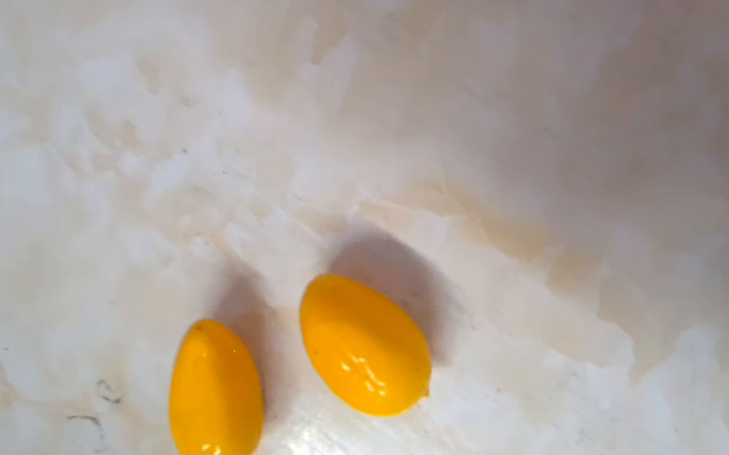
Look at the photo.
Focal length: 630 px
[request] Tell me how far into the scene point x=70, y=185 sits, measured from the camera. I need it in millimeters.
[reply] ~199 mm
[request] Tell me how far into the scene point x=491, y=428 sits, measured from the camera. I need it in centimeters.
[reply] ~16.3 cm
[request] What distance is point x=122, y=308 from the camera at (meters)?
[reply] ~0.196 m
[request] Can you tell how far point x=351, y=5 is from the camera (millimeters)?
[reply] ~166 mm
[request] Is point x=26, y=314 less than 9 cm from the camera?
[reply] No
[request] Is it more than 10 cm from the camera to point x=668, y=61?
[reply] Yes
